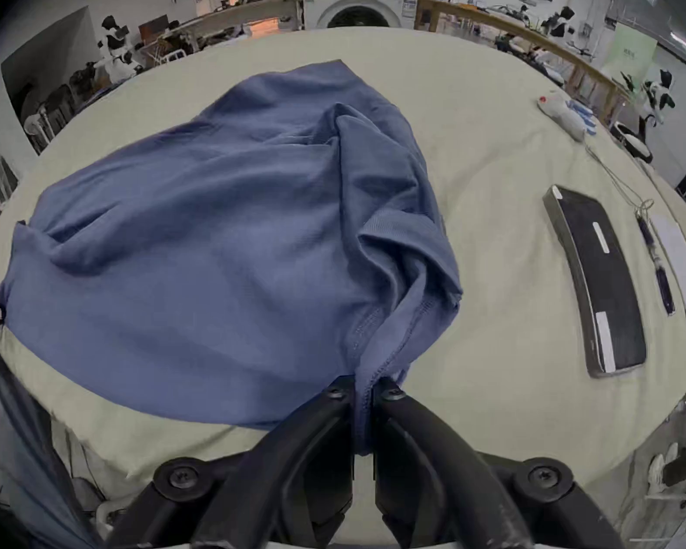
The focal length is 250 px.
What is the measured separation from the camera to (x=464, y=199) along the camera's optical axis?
0.520 ft

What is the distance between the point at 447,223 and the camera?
0.15 m

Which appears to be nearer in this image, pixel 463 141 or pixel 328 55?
pixel 463 141

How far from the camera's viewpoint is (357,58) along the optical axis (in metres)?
0.32

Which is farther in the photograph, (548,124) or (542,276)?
(548,124)

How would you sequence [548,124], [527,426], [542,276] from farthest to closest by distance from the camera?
[548,124]
[542,276]
[527,426]

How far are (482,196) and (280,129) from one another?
235 millimetres

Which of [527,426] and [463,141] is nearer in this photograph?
[527,426]

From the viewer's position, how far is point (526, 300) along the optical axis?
122mm

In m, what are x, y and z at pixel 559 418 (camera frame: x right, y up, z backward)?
(0.128, -0.089, -0.093)

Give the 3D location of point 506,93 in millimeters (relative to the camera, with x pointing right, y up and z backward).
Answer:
(269, 308, -279)

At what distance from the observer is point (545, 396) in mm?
101

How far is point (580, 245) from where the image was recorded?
12.7 cm

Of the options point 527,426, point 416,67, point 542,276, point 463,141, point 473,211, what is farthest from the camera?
point 416,67

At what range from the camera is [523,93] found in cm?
29.7

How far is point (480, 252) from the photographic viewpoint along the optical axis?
5.42 inches

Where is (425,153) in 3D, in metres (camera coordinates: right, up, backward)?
(0.068, 0.102, -0.184)

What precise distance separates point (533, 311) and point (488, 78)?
0.47 meters

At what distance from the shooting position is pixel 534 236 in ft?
0.47

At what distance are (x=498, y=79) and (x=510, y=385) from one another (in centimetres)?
54.4

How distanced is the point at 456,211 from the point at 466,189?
2.8cm

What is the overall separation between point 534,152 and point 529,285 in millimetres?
180

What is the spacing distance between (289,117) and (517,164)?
0.861 ft
